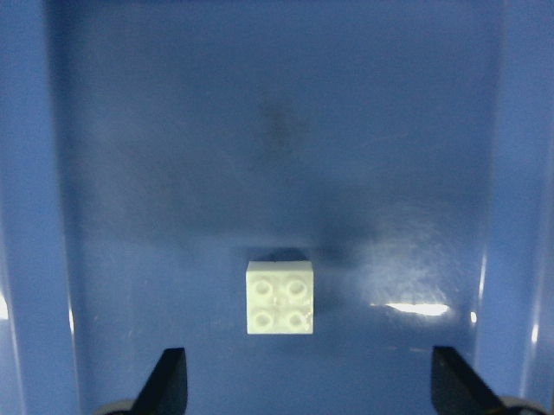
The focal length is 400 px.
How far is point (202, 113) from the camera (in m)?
0.200
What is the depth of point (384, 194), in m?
0.204
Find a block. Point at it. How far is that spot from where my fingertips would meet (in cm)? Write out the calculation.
Where the fingertips would meet: at (310, 353), depth ≈ 16.0 cm
Block: at (280, 287), depth ≈ 19.1 cm
Ahead = object depth − fingertip depth = 19.1 − 16.0 = 3.1 cm
Right of the fingertips ≈ -1.2 cm
Down from the fingertips ≈ -2.0 cm
Distance = √(ahead² + right² + down²) = √(3.1² + (-1.2)² + (-2.0)²) = 3.9 cm
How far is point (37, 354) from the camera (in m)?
0.197
